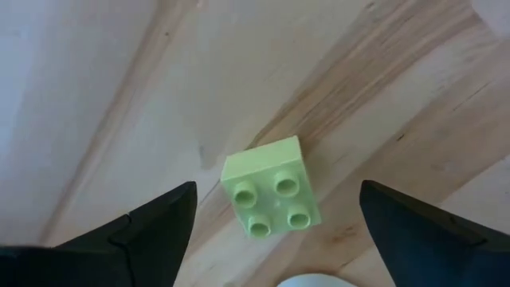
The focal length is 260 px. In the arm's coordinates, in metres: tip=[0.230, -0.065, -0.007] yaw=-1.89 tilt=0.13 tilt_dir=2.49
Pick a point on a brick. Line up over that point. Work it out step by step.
Brick: pixel (272, 198)
Spot straight below the gripper: (281, 190)
Gap right in the image ≈ -0.004 m
Gap up in the image ≈ 0.005 m, ignoring height (the point only appears below the landing spot because of the viewpoint)
Image right, in the arm's axes = (cos(yaw), sin(yaw)) = (cos(-1.89), sin(-1.89)) = (-0.314, -0.949)
Image up, in the arm's axes = (-sin(yaw), cos(yaw)) = (0.949, -0.314)
Move = gap right × image right + gap up × image up = -0.004 × (-0.314, -0.949) + 0.005 × (0.949, -0.314) = (0.006, 0.002) m
Target = tip + move = (0.230, -0.065) + (0.006, 0.002) = (0.236, -0.063) m
Length of the move = √(0.006² + 0.002²) = 0.006 m
Lined up before moving (within 0.02 m)? 0.006 < 0.02, so yes
